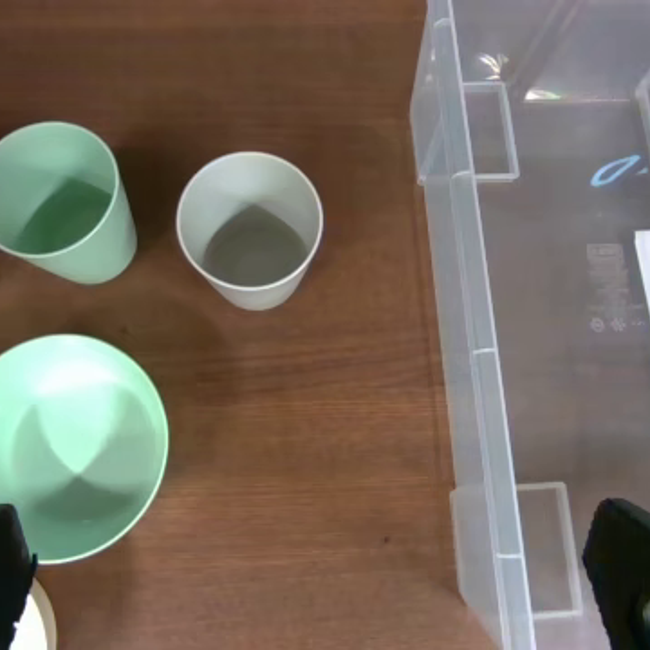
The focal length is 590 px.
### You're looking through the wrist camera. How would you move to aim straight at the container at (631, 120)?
23.0 centimeters right and 2.1 centimeters up

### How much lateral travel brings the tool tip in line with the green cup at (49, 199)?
16.6 centimeters left

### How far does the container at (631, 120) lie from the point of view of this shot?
42.3 centimeters

